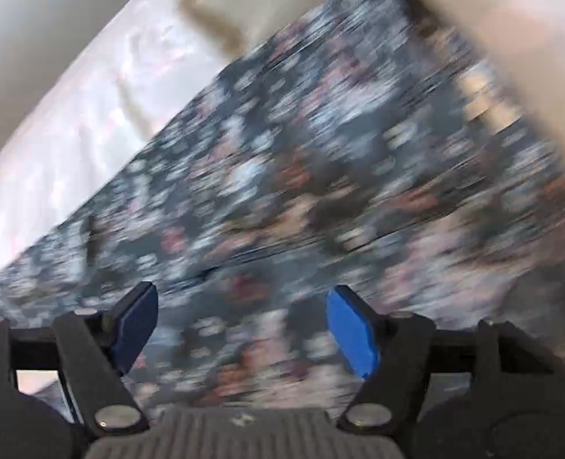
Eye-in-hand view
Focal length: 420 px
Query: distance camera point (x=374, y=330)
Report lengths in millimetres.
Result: 93
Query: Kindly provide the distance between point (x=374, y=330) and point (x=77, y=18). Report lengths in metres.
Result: 1.943
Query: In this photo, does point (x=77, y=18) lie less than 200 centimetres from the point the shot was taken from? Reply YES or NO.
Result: YES.
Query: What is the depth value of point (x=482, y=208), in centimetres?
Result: 22.0
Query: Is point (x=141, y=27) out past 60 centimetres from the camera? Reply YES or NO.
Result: YES.
